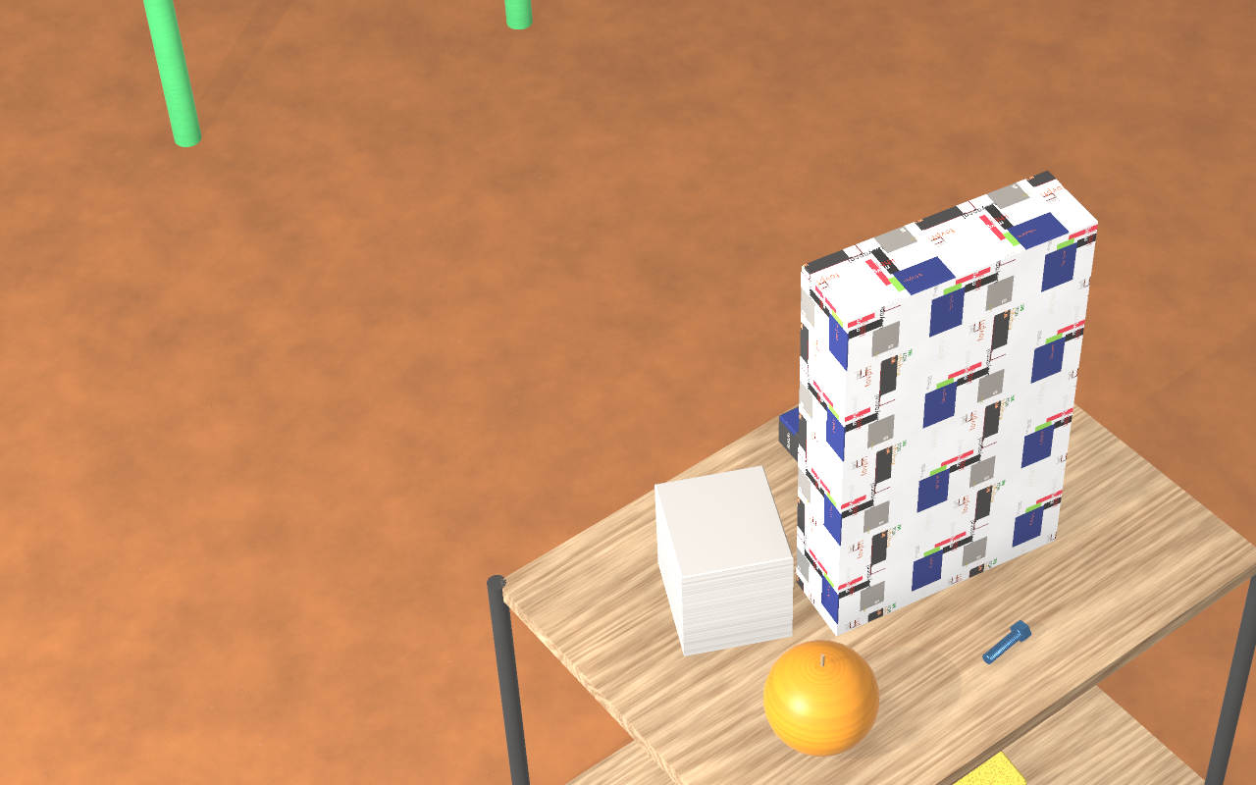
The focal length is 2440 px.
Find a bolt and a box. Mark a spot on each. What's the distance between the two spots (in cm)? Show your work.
Bolt: at (1008, 641), depth: about 163.5 cm
Box: at (938, 397), depth: about 153.3 cm
Offset in the image plane: about 17.4 cm
Depth offset = 163.5 - 153.3 = 10.2 cm
Total distance = sqrt(offset in the image plane^2 + depth offset^2) = sqrt(17.4^2 + 10.2^2) = 20.2 cm
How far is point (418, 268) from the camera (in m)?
2.357
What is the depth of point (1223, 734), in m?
1.830
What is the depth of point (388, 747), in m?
1.964
